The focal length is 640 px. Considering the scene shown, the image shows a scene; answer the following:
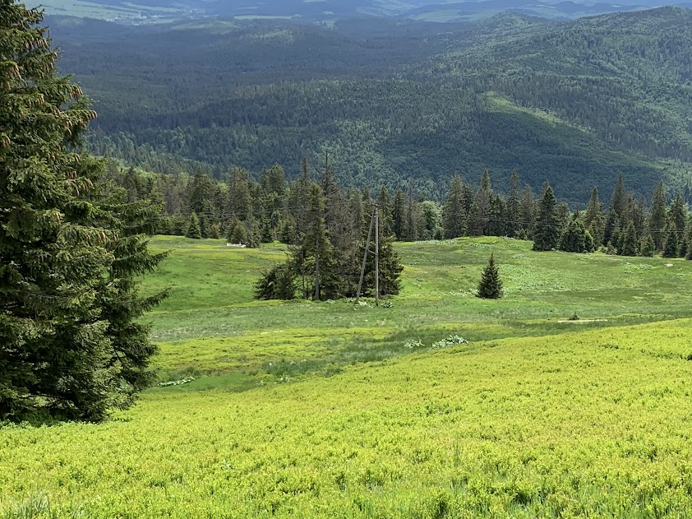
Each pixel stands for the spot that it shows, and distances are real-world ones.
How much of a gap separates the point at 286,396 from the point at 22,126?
11.3 m

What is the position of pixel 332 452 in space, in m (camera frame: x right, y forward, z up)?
(-0.15, 11.35, -3.33)

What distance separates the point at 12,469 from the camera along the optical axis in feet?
38.3

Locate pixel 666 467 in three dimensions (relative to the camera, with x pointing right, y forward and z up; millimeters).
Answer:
(4333, 8093, -2835)

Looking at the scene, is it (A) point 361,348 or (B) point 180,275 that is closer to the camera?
(A) point 361,348

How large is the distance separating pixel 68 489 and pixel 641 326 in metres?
25.9

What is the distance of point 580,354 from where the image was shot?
21746 mm

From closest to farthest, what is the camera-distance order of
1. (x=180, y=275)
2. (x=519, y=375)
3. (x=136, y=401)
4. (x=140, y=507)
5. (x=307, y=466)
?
(x=140, y=507) → (x=307, y=466) → (x=519, y=375) → (x=136, y=401) → (x=180, y=275)

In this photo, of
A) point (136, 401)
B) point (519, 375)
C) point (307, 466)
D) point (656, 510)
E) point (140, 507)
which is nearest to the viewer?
point (656, 510)

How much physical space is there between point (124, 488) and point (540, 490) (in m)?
5.81

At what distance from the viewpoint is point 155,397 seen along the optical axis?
28.8 metres

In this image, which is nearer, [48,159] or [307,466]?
[307,466]

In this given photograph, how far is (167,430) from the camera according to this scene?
16.3 meters

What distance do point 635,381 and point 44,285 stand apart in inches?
632

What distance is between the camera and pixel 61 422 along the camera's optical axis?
751 inches

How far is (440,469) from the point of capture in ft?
31.3

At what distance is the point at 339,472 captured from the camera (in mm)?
9870

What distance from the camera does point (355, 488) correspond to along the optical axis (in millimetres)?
9031

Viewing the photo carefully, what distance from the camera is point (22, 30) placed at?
18729mm

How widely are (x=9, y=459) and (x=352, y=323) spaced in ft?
133

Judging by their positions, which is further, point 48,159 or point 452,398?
point 48,159

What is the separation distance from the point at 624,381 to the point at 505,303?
159 feet

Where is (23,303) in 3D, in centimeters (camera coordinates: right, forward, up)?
(-830, 1907, -117)
